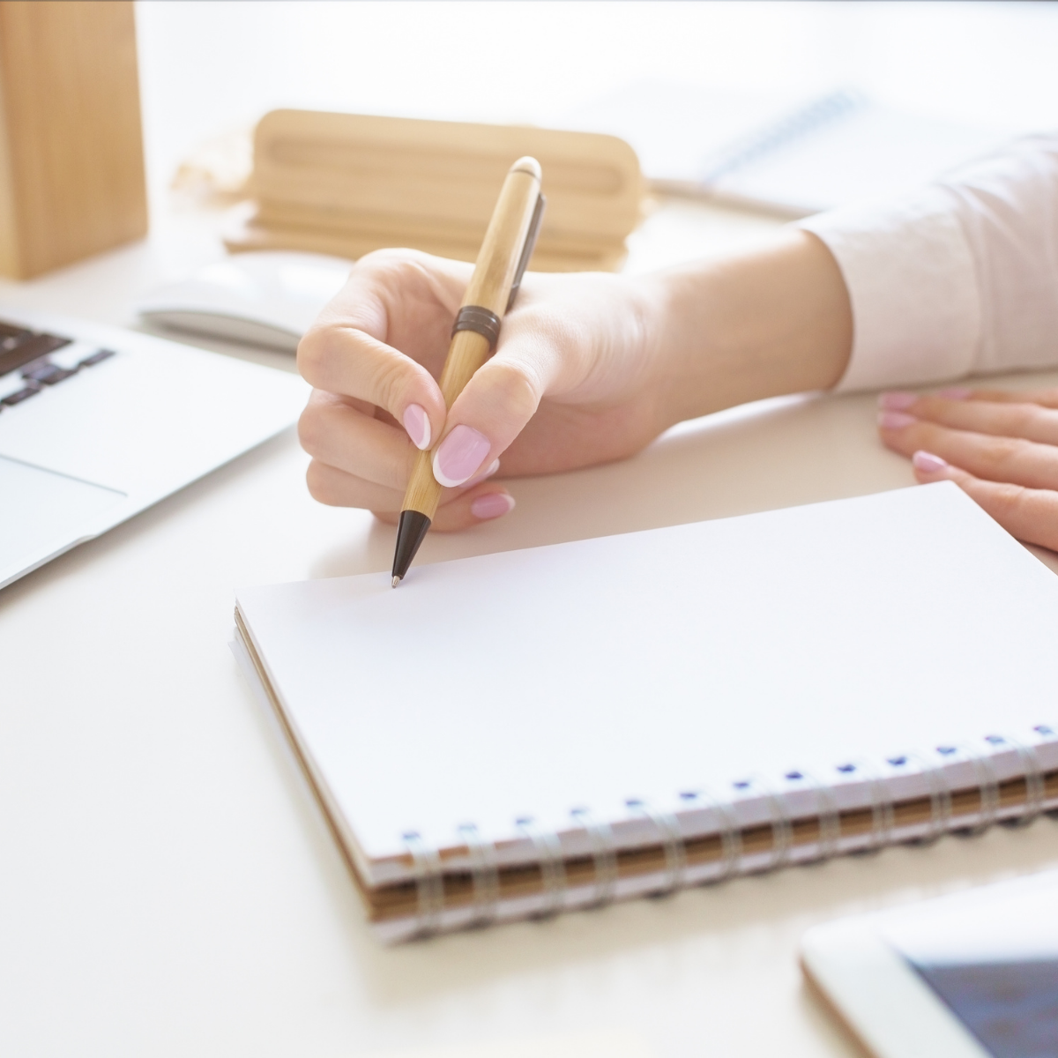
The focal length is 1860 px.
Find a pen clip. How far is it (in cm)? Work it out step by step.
Location: (527, 249)
Opposite edges: (506, 314), (543, 196)
Apparent span = sqrt((543 - 506)^2 + (314 - 196)^2) = 124 px
Physical span ≈ 4.0 cm
Depth = focal length * physical span / apparent span = 1860 * 4.0 / 124 = 60.0 cm
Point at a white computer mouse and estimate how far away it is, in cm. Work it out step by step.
Location: (249, 296)
Opposite edges: (141, 313), (344, 281)
Apparent span = sqrt((344 - 141)^2 + (313 - 281)^2) = 206 px
Physical span ≈ 7.7 cm
Depth = focal length * physical span / apparent span = 1860 * 7.7 / 206 = 69.5 cm
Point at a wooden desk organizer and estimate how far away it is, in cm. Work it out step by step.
Location: (432, 186)
Opposite edges: (254, 180), (641, 196)
Apparent span = sqrt((641 - 254)^2 + (196 - 180)^2) = 387 px
Physical span ≈ 15.7 cm
Depth = focal length * physical span / apparent span = 1860 * 15.7 / 387 = 75.5 cm
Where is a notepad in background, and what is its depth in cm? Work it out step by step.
Location: (778, 145)
Opposite edges: (560, 122), (1007, 138)
Apparent span = sqrt((1007 - 560)^2 + (138 - 122)^2) = 447 px
Physical span ≈ 21.2 cm
Depth = focal length * physical span / apparent span = 1860 * 21.2 / 447 = 88.2 cm
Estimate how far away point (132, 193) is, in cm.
77.7
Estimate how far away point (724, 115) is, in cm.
92.7
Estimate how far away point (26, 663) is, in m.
0.519
